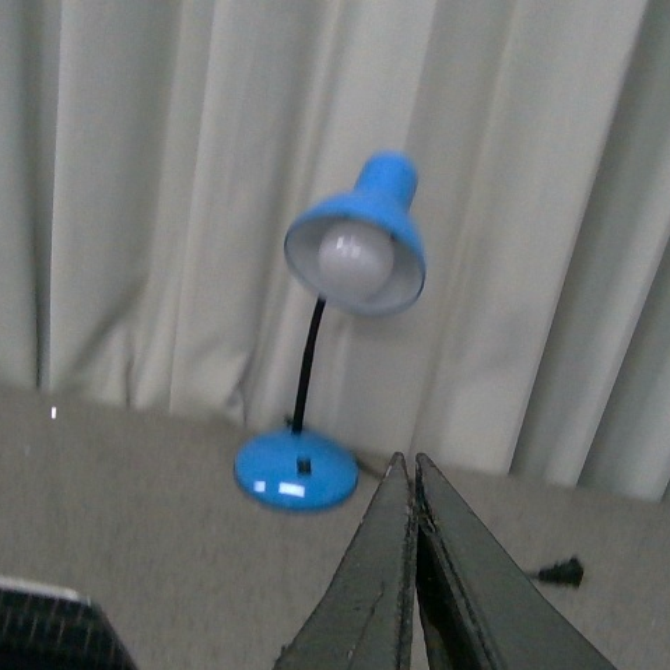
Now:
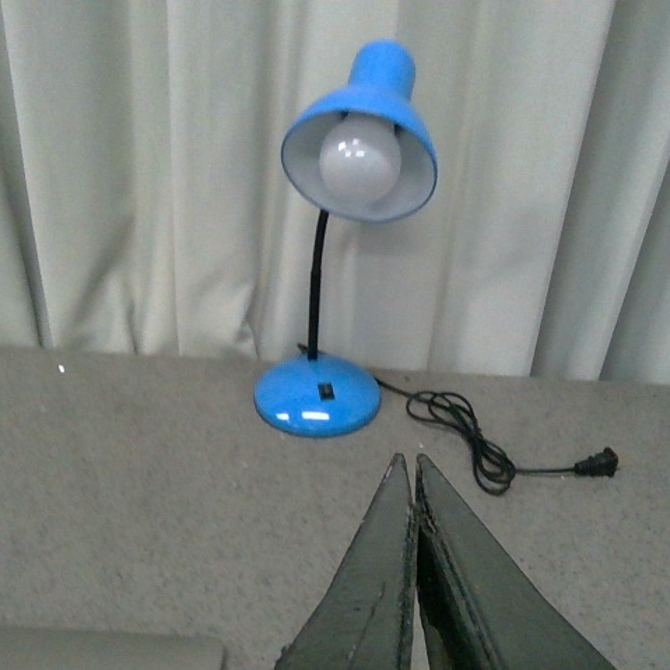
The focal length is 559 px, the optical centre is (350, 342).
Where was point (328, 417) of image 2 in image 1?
[302, 492]
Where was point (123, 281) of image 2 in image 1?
[127, 336]
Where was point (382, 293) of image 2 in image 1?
[371, 376]
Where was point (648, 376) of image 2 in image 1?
[625, 489]
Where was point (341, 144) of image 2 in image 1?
[340, 243]
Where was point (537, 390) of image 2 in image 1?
[514, 490]
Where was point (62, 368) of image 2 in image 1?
[53, 413]
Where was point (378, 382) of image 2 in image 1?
[357, 464]
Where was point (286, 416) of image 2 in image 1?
[262, 486]
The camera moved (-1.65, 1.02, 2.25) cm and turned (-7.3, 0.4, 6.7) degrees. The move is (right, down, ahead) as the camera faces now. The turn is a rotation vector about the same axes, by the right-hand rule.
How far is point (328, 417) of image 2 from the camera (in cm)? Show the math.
In image 1: (302, 492)
Lens distortion: small
Corrected for the turn = (302, 492) rotated by (7.3, -0.4, -6.7) degrees = (313, 423)
Shift in x = 313 − 328 = -15 px
Pixels from centre = 313 − 350 = -37 px
Depth = (focal length × move right − pixels from centre × move ahead) ÷ shift = (559 × (-1.65) − (-37) × 2.25) ÷ (-15) = (-922.35 − (-83.25)) ÷ (-15) = -839.1 ÷ (-15) = 55.9 cm
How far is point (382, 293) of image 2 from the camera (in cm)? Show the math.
In image 1: (371, 376)
Lens distortion: small
Corrected for the turn = (371, 376) rotated by (7.3, -0.4, -6.7) degrees = (367, 302)
Shift in x = 367 − 382 = -15 px
Pixels from centre = 367 − 350 = 17 px
Depth = (focal length × move right − pixels from centre × move ahead) ÷ shift = (559 × (-1.65) − 17 × 2.25) ÷ (-15) = (-922.35 − 38.25) ÷ (-15) = -960.6 ÷ (-15) = 64.0 cm
